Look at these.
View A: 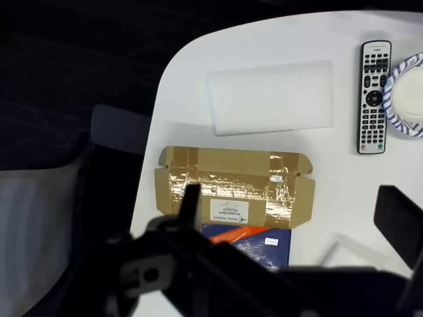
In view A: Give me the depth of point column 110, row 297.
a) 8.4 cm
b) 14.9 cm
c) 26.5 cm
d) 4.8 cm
a)

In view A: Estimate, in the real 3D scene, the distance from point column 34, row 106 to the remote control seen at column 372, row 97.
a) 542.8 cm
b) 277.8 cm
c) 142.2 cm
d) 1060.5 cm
c)

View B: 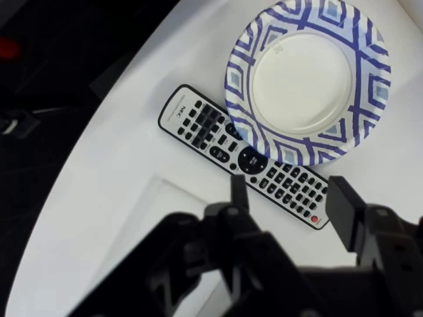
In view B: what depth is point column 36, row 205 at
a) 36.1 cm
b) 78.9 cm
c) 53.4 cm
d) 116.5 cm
d)

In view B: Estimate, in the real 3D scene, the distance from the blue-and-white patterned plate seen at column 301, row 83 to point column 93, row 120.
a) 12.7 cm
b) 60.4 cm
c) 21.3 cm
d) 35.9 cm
c)

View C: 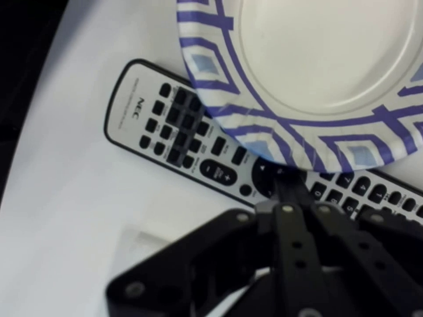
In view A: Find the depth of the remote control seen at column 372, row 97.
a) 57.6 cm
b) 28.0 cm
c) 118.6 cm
a)

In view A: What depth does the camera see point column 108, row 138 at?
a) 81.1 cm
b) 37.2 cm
a)

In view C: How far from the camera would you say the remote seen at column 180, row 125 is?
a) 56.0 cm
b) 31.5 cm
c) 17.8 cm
c)

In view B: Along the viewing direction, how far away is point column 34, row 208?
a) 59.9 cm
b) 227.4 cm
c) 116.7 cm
c)

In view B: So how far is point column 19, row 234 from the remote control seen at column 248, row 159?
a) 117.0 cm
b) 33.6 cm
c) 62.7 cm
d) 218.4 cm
a)

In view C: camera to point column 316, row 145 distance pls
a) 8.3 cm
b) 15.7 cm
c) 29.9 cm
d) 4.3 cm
b)

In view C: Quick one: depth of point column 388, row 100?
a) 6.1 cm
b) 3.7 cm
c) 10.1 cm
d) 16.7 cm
d)

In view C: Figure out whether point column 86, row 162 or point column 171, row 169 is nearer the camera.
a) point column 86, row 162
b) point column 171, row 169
b)

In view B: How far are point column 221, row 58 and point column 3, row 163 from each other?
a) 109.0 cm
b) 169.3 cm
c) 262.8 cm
a)

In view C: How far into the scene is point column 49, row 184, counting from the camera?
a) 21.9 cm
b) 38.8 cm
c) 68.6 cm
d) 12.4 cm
a)

